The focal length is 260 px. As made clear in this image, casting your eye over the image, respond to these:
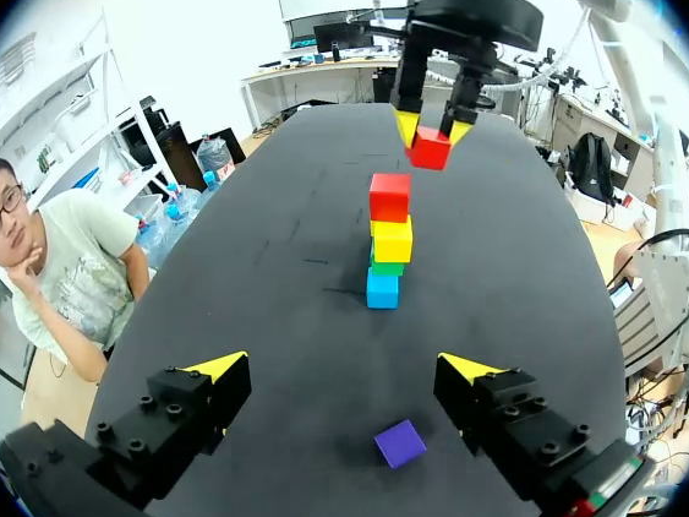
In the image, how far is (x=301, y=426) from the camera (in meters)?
0.19

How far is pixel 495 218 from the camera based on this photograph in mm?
325

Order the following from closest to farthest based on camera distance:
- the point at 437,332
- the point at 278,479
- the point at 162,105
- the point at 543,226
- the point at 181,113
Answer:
the point at 278,479 → the point at 437,332 → the point at 543,226 → the point at 162,105 → the point at 181,113

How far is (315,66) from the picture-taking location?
1.91m

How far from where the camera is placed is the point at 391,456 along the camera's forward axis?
0.480 feet

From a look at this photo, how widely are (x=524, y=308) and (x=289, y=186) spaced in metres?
0.40

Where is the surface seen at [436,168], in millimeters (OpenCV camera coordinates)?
(84, -82, 215)

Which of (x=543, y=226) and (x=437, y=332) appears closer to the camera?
(x=437, y=332)

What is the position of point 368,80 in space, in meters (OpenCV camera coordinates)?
(0.292, -2.083, 2.485)

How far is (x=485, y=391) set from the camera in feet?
0.20

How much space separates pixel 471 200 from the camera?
0.35 m

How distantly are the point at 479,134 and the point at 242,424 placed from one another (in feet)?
2.31

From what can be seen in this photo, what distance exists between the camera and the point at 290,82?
105.96 inches

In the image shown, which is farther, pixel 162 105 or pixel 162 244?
pixel 162 105

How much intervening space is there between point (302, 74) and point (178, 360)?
3.37m

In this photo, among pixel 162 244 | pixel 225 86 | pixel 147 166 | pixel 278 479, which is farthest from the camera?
pixel 225 86

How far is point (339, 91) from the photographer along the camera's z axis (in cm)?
266.8

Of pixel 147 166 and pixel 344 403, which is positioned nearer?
pixel 344 403

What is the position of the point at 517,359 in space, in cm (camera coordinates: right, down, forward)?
(17.1, 9.9, 19.9)

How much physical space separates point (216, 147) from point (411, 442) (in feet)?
6.99

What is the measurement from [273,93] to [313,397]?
3.54 metres

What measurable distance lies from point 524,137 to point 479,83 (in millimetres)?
538

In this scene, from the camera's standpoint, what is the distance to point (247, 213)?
39.4cm
